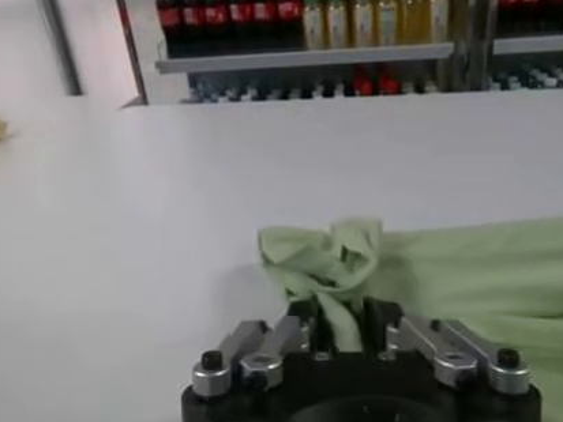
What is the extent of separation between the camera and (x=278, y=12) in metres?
1.305

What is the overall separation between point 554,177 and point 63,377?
0.361 metres

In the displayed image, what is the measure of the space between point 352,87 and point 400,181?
3.875ft

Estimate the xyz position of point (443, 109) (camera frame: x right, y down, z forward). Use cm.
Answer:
(19.0, -11.8, 50.8)

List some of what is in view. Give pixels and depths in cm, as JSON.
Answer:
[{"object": "fabric", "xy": [338, 272], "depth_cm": 26.2}]

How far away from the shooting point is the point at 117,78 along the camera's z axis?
7.177 feet

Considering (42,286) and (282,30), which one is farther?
(282,30)

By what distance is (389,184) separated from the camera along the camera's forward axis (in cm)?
36.3

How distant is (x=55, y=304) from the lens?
0.895ft

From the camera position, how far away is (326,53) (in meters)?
1.299

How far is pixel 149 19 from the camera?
4.577 ft

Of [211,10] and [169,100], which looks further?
[169,100]

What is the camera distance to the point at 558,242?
265 millimetres

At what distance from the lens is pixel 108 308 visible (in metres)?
0.264

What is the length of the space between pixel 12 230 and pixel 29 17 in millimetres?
2059

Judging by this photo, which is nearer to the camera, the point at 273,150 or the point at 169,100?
the point at 273,150

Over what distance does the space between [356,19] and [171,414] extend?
1.289 metres

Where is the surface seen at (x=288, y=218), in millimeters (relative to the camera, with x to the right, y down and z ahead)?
(6, 5, 331)
